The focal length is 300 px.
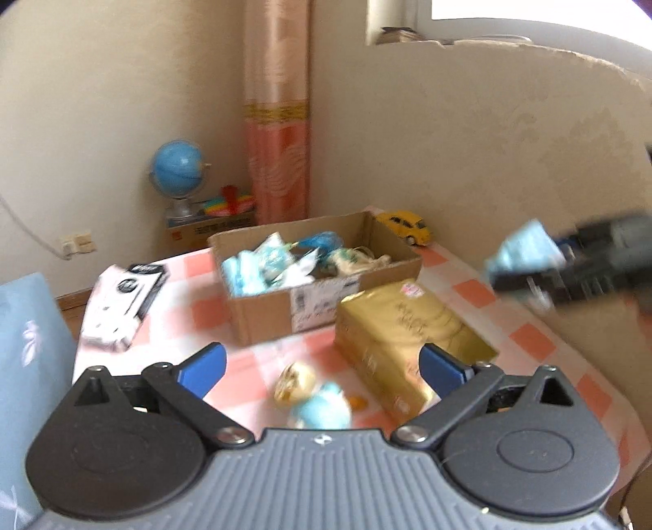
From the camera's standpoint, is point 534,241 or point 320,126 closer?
point 534,241

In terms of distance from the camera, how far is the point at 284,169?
87.1 centimetres

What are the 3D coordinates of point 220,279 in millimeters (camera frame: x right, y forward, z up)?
(-109, 313, -5)

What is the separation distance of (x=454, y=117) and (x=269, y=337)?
42.6 centimetres

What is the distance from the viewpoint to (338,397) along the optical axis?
0.724ft

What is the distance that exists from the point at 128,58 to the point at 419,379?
129.4 centimetres

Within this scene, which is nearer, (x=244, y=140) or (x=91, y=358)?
(x=91, y=358)

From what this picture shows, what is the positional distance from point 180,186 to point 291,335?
85.5 cm

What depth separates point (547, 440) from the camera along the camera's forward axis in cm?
4.6

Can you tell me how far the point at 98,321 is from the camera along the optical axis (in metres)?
0.30

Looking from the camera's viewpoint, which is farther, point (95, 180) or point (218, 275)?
point (95, 180)

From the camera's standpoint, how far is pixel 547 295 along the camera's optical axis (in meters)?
0.15

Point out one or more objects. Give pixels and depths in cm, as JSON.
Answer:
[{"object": "black-and-white carton", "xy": [126, 298], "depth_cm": 33.7}, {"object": "gold tissue pack", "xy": [408, 330], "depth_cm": 25.1}, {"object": "cardboard box", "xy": [326, 294], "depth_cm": 30.8}]

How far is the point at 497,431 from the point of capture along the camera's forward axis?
5.4 centimetres

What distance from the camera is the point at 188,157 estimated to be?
0.92 meters

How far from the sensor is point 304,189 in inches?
37.60

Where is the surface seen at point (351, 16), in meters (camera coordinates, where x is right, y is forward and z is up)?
(0.070, 0.521, 0.606)

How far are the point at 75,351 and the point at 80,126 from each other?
820 millimetres
